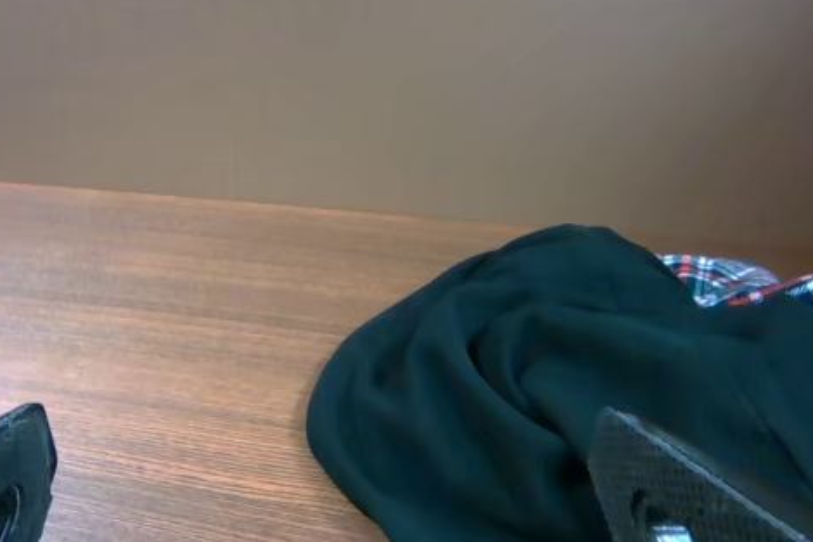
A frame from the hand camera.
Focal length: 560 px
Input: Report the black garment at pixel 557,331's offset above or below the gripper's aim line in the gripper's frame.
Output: 9.2 cm down
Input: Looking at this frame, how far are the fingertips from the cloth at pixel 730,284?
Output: 39.0 cm
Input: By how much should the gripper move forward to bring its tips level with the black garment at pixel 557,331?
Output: 16.2 cm
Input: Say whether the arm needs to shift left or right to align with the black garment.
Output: right
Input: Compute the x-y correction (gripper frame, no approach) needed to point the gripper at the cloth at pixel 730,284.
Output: 26.7 cm right / 12.0 cm down
